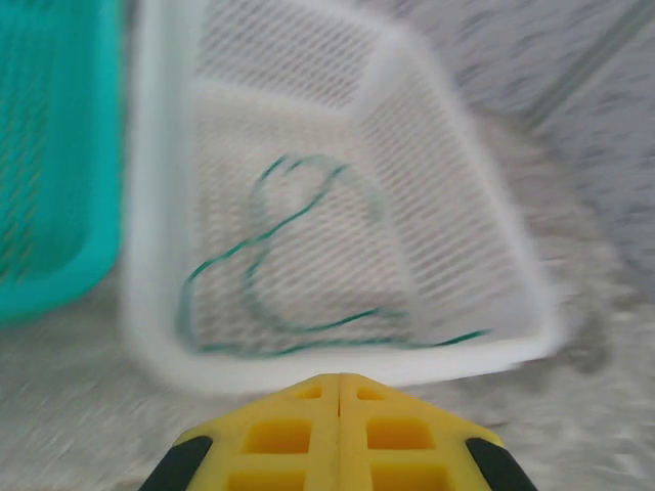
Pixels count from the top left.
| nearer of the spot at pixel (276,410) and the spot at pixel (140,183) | The spot at pixel (276,410). |
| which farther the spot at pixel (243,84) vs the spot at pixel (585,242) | The spot at pixel (585,242). |
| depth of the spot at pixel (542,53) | 24.6 inches. |
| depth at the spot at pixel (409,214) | 14.8 inches. |
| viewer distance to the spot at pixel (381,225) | 15.2 inches. |
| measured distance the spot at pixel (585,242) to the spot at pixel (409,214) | 13.3 inches. |
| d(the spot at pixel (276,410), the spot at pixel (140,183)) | 5.9 inches. |
